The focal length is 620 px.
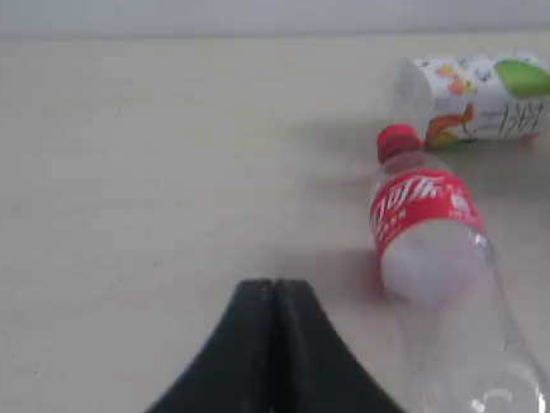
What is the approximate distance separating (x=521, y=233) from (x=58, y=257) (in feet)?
1.003

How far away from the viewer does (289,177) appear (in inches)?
18.48

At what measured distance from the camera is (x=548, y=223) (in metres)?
0.442

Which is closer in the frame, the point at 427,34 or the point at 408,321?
the point at 408,321

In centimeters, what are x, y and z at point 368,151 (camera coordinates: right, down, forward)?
(7.6, -4.5, 50.5)

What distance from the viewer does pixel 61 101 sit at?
1.782ft

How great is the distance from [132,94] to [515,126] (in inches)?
12.99

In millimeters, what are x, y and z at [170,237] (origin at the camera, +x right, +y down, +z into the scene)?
(-69, 20, 411)

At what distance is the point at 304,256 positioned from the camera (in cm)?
40.4

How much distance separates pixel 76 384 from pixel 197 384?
0.266 metres

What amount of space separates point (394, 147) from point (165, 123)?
19.7 cm

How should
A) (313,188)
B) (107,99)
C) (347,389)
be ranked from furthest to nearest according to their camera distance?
(107,99)
(313,188)
(347,389)

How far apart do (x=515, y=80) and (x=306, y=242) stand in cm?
21.9

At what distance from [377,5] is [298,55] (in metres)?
0.113

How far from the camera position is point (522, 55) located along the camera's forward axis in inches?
20.04

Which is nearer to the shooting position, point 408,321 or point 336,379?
point 336,379

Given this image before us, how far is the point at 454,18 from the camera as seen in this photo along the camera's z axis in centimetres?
70.2

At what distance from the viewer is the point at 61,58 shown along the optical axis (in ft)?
2.001

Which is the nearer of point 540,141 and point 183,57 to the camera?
point 540,141

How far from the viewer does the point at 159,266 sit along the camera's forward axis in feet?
1.280

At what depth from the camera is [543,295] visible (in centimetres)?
38.7

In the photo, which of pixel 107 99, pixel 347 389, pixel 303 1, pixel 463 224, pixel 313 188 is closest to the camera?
pixel 347 389

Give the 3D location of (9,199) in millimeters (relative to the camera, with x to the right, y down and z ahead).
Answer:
(-184, -5, 435)
